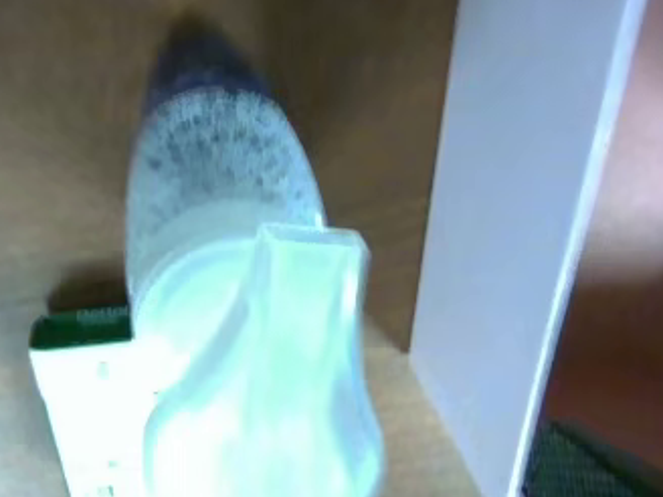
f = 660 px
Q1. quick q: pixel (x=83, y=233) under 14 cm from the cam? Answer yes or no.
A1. No.

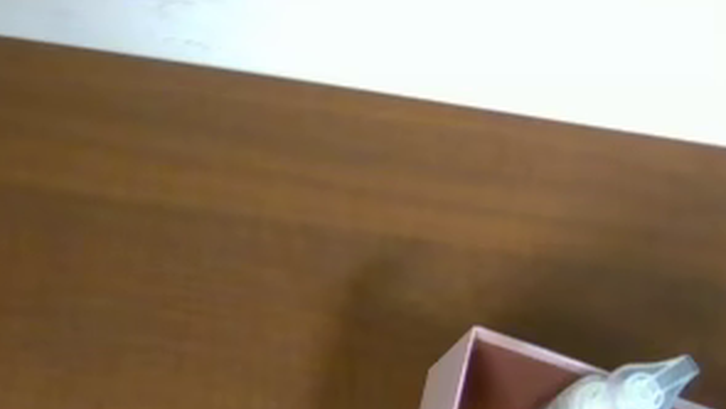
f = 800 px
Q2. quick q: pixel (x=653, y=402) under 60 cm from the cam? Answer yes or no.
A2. Yes.

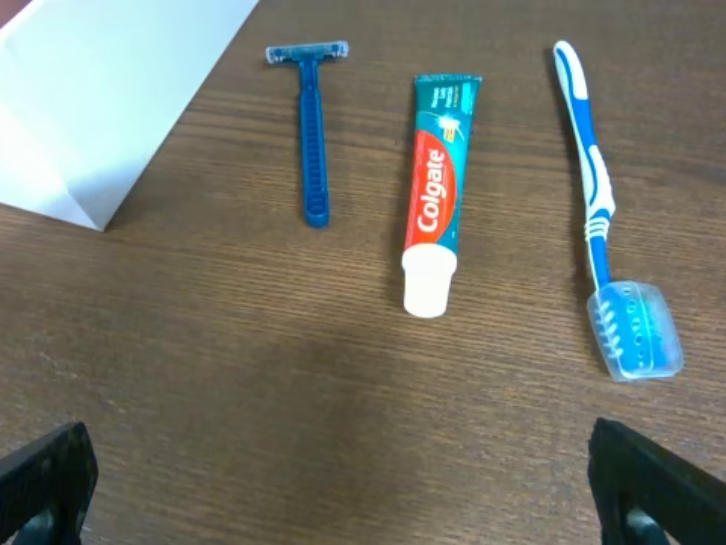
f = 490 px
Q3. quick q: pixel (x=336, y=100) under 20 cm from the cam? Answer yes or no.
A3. No.

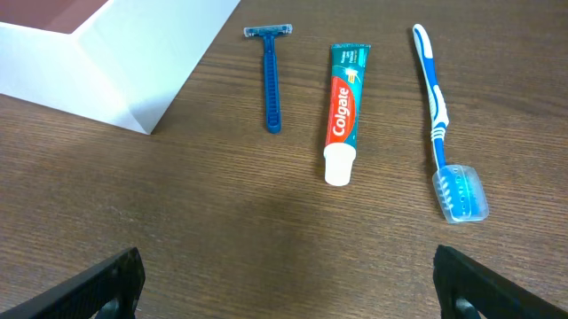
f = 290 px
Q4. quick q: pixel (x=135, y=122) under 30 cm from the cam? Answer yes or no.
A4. Yes.

